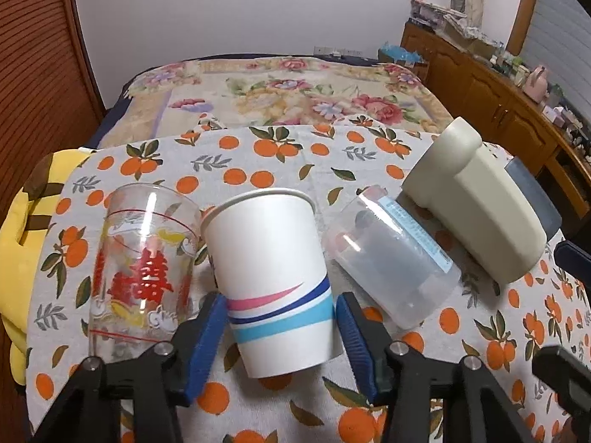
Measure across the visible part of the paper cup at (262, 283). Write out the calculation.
Physical size ≈ 5.1 cm
Opposite edges: (224, 294), (325, 267)
Size in the image = √((325 − 224)² + (294 − 267)²) = 105 px
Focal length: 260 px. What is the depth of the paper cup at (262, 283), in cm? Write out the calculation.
Depth = focal length × physical size ÷ size in the image = 260 × 5.1 ÷ 105 = 12.6 cm
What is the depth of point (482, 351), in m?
0.146
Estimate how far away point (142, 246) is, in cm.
11.5
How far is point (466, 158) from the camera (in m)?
0.152
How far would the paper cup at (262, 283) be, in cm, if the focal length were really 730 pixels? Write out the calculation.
Depth = focal length × physical size ÷ size in the image = 730 × 5.1 ÷ 105 = 35.5 cm
